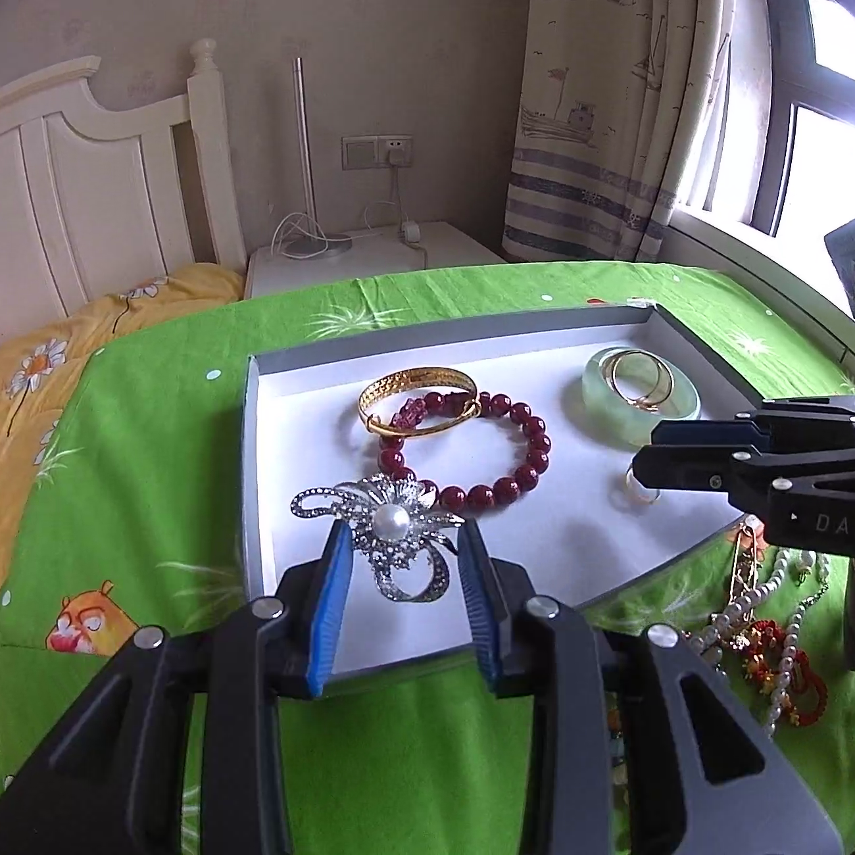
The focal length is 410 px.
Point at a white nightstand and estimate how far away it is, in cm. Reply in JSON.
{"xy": [375, 250], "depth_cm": 79.8}
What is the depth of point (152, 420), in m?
0.217
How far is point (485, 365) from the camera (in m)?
0.241
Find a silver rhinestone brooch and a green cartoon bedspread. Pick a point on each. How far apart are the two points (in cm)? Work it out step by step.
Silver rhinestone brooch: pixel (390, 517), depth ≈ 12.1 cm
Green cartoon bedspread: pixel (408, 761), depth ≈ 10.1 cm
Offset in the image plane ≈ 8.2 cm
Depth offset = 12.1 - 10.1 = 2.0 cm
Straight-line distance = √(offset in the image plane² + depth offset²) = √(8.2² + 2.0²) = 8.4 cm
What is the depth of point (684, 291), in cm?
35.9
